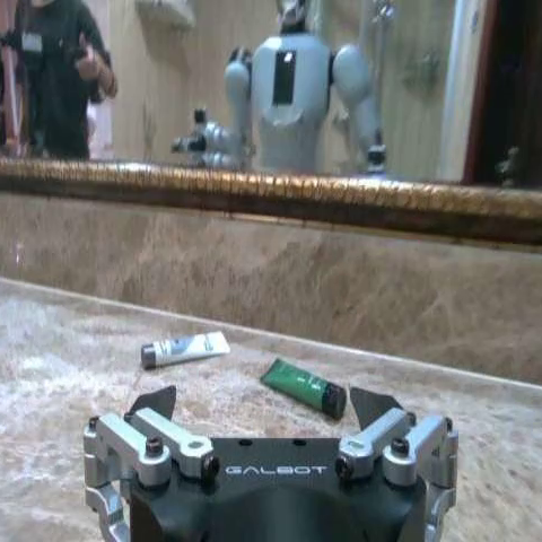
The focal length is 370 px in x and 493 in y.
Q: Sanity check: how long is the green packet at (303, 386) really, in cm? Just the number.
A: 9.0
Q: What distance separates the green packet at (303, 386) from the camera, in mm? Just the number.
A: 387
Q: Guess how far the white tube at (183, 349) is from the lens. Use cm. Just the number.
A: 45.0
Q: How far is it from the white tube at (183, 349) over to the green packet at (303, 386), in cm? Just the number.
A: 15.3
